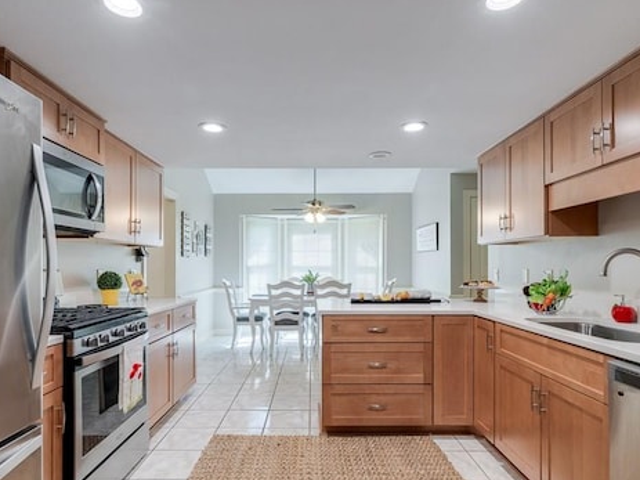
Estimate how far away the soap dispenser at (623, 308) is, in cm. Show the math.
Endpoints: (624, 295), (624, 323)
Physical span ≈ 15.0 cm
Span in pixels = 323 − 295 = 28 px
Focal length ≈ 400 px
Depth = focal length × physical span ÷ span in pixels = 400 × 15.0 ÷ 28 = 214.3 cm
